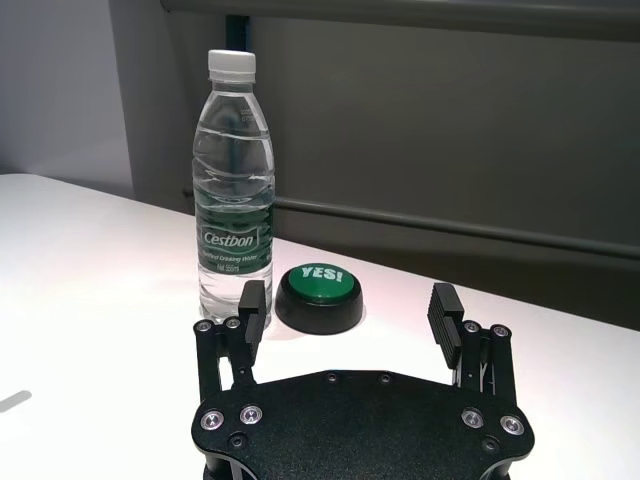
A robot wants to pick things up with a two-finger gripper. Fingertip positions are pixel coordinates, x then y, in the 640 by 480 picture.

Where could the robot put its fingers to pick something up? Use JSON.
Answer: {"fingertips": [[271, 306], [365, 311]]}

